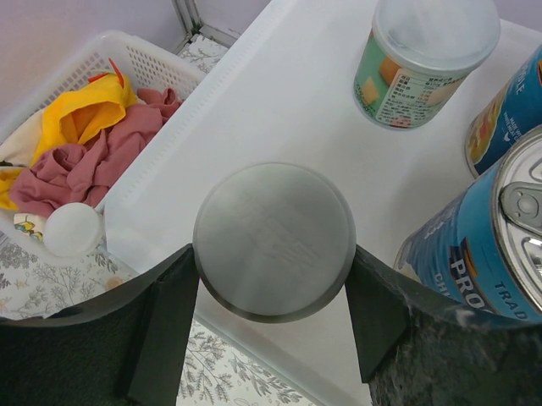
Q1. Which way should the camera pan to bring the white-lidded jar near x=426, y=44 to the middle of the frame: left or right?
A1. Right.

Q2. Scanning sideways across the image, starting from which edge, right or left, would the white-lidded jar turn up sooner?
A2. Right.

